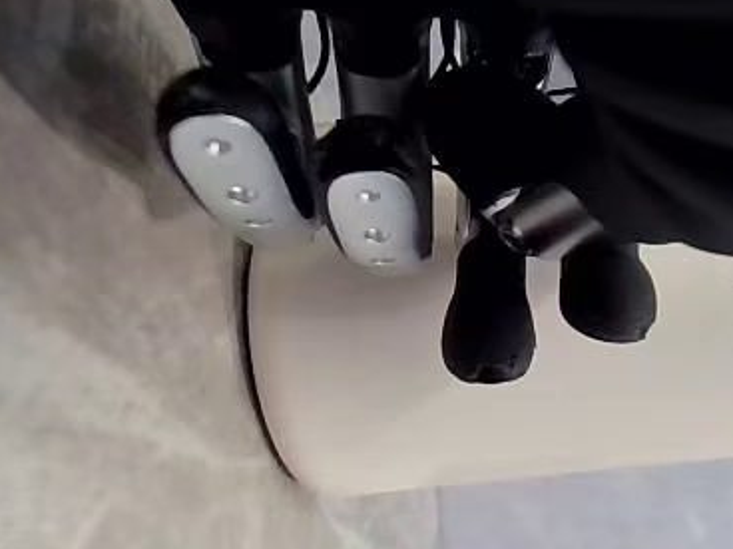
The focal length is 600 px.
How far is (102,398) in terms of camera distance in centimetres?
9.6

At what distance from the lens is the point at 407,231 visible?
0.114m

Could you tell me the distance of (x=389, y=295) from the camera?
5.63 inches

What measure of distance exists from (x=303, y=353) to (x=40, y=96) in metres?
0.072

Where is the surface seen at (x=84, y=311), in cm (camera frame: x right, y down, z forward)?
(-4.0, 0.6, 9.7)

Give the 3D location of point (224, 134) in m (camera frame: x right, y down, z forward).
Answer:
(-0.020, -0.020, 0.095)

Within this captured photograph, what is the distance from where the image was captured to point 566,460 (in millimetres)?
144

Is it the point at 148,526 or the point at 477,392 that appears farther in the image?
the point at 477,392

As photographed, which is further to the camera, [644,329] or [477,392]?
[477,392]

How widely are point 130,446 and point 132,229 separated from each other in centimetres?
3.6

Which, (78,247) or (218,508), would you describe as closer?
(78,247)

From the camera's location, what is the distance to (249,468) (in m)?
0.138

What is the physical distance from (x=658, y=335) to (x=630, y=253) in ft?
0.146

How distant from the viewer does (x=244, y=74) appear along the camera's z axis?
0.305ft

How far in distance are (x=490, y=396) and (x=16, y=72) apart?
10.5 cm

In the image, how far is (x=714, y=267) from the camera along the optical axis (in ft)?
0.424

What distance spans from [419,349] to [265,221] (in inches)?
1.88

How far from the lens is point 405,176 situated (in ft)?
0.336

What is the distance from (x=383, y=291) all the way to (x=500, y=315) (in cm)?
4.1

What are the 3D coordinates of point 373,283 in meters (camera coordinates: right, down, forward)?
(0.002, 0.002, 0.145)

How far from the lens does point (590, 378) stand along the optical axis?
135 millimetres
